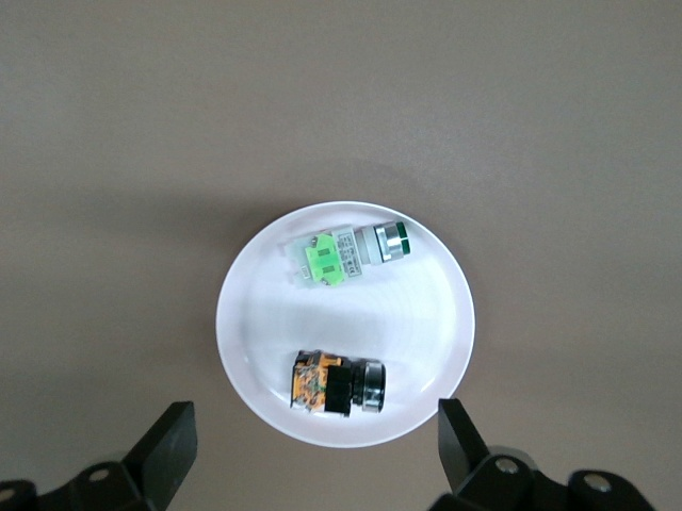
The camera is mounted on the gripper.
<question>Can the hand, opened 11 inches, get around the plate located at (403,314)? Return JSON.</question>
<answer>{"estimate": true}</answer>
